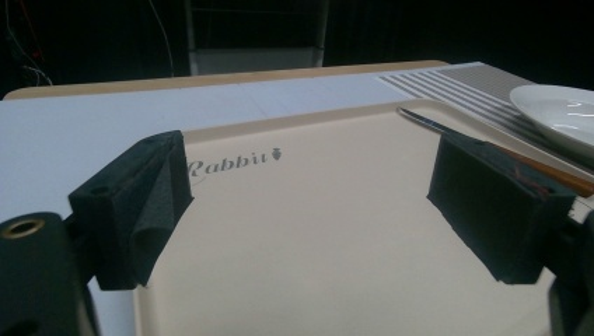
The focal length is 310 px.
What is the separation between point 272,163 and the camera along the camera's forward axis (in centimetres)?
27.3

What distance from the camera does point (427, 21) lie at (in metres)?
1.42

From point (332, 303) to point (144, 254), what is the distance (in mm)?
124

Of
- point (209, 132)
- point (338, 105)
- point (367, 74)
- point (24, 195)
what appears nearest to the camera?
point (24, 195)

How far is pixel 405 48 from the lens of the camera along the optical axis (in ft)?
5.27

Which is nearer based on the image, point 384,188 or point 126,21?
point 384,188

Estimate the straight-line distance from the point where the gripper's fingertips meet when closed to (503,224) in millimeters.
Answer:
60

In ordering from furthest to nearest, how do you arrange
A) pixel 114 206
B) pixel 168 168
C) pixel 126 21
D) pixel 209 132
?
pixel 126 21 → pixel 209 132 → pixel 168 168 → pixel 114 206

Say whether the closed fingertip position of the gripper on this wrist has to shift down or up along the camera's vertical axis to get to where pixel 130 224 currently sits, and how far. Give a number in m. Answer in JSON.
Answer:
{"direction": "down", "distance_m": 0.018}

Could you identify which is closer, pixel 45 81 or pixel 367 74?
pixel 367 74

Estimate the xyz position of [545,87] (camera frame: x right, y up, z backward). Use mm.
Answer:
(348, 113, -422)

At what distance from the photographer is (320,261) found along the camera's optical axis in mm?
193

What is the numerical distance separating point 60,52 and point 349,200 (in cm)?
173.6

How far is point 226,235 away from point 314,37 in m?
1.80

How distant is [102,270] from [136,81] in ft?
1.45

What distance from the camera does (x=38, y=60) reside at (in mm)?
1398

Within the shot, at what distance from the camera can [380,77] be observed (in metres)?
0.51

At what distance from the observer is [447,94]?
467 mm

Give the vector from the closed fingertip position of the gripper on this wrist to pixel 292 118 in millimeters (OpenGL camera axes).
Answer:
(-10, 50, -223)

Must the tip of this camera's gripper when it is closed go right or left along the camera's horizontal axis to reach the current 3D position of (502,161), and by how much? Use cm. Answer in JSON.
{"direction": "right", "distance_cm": 4.9}

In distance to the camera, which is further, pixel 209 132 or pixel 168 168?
pixel 209 132

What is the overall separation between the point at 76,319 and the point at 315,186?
213 millimetres

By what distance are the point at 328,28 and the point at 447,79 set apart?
142.9cm

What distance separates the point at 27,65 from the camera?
1.36 meters

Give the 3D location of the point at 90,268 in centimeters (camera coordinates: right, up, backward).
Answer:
(-4.6, -2.2, -6.7)

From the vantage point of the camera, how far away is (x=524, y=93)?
399mm

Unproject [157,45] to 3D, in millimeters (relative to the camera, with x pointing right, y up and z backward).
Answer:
(-695, 612, -1504)
